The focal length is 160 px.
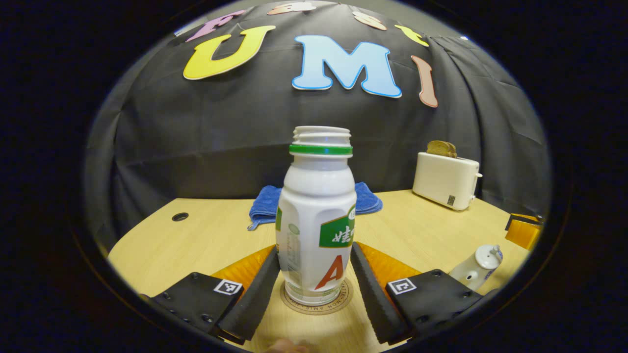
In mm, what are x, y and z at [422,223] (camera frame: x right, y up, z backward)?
(253, -118, -292)

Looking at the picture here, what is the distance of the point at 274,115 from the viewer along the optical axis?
0.414m

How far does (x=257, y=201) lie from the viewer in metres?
0.359

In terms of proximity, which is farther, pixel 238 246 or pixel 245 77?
pixel 245 77

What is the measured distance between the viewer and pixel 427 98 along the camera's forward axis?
0.436 m

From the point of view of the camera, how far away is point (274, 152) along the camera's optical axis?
1.444ft

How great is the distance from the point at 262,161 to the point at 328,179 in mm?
397

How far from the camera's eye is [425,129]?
0.475 m

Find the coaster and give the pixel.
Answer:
(318, 310)

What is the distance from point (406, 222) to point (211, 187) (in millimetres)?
588

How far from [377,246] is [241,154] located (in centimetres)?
44.2

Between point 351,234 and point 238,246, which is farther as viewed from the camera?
point 238,246

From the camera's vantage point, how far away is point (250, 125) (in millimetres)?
412

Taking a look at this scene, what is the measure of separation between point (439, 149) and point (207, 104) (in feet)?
2.535

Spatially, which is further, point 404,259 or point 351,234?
point 404,259

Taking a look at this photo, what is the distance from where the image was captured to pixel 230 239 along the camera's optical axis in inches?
10.26

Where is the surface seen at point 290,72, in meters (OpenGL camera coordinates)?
(-0.076, 0.380, -0.380)

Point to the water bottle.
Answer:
[318,220]

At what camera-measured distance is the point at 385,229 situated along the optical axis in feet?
0.962
